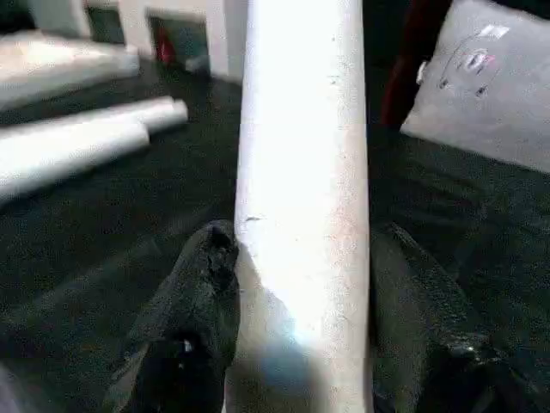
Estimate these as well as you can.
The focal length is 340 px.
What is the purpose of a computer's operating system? It manages the computer's hardware and provides services to the programs that run on it.
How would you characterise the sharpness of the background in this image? Blurry and lacking fine detail.
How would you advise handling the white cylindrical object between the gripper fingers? Grip it evenly from both sides and lift it steadily so that it does not slip or roll.
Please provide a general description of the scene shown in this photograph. A white cylindrical object stands between two dark gripper fingers above a black surface. Other white cylindrical objects lie to the left, and a pale grey, flat-looking item with dark markings is at the upper right. Some white structures with dark openings appear in the background.
I want to know how far the spot at pixel column 283, row 118 is from the camera. 0.099 metres
camera to the spot at pixel column 290, row 296 distance pls 0.085 metres
So is the tube at pixel column 301, row 154 further from the camera than 0.2 metres, would you say? True or false? false
